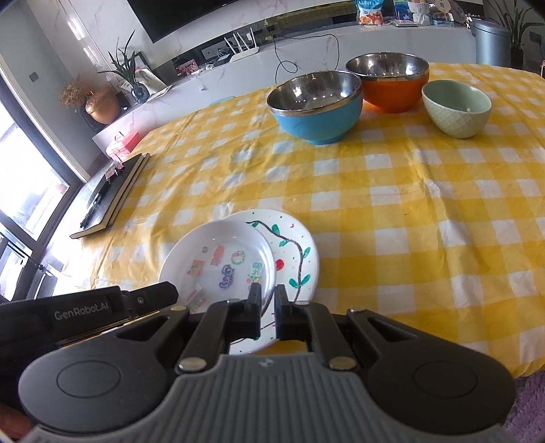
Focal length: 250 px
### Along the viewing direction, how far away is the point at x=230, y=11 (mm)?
In camera coordinates, the point at x=230, y=11 has a depth of 1154 millimetres.

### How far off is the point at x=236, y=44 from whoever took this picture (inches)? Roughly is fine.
Along the camera's viewing axis, the point at x=236, y=44 is 52 inches out.

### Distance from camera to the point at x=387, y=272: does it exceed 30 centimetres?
no

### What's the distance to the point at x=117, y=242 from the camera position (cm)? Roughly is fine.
The z-distance from the camera to the point at x=117, y=242 is 34 centimetres.

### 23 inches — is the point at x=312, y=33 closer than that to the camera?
no

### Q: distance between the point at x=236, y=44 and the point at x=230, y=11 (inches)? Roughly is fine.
The distance separating the point at x=236, y=44 and the point at x=230, y=11 is roughly 10 inches.

